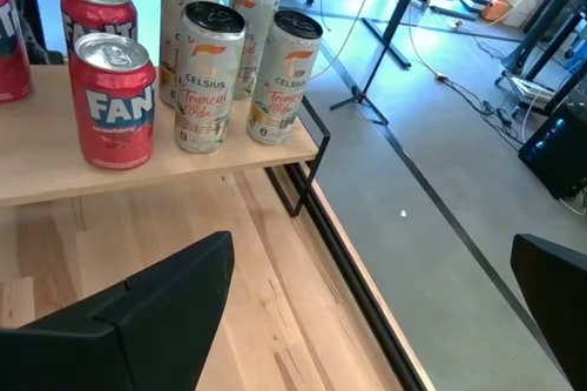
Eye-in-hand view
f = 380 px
To decrease the gap between the red can at 98,7 and the dark-topped can at 294,40 by moving only the red can at 98,7, do I sweep it right or left in the image?
Right
If the frame were rotated by one half-turn, where would the red can at 98,7 sit relative to the dark-topped can at 294,40, right or left?
Right
If the shelf board at 27,168 were slid straight up to the top edge of the photo, would it still be in the left half?
Yes
